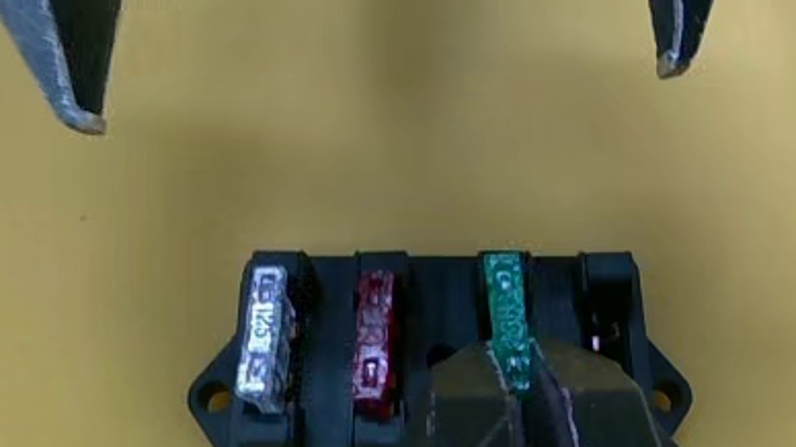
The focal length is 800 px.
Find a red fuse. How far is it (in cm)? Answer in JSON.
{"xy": [376, 316], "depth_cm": 11.6}
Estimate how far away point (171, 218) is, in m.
0.147
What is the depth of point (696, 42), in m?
0.102
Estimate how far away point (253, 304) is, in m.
0.114
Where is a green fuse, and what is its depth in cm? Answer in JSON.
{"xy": [505, 275], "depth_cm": 11.1}
